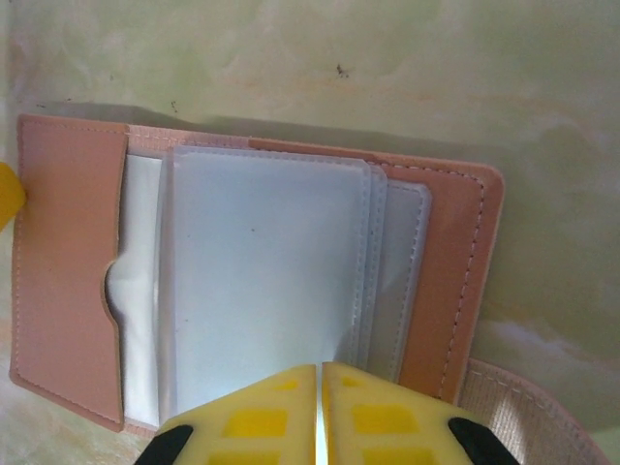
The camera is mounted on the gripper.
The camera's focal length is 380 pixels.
Say how much deeper the surface at x=129, y=97 sits than the surface at x=576, y=19.
0.052 m
Distance of the surface at x=535, y=418 from camera < 0.049 m? Reply YES or NO.
NO
closest to cam between the surface at x=394, y=65 and the surface at x=83, y=139?
The surface at x=394, y=65
What's the length of the vector from the surface at x=544, y=85 to the surface at x=576, y=19?
0.012 m
Let me know the depth of the surface at x=544, y=85.
0.070 m
how far the surface at x=358, y=237 from the surface at x=129, y=97
0.086 m
What's the distance to the surface at x=358, y=237 from the camera position?
0.096 m
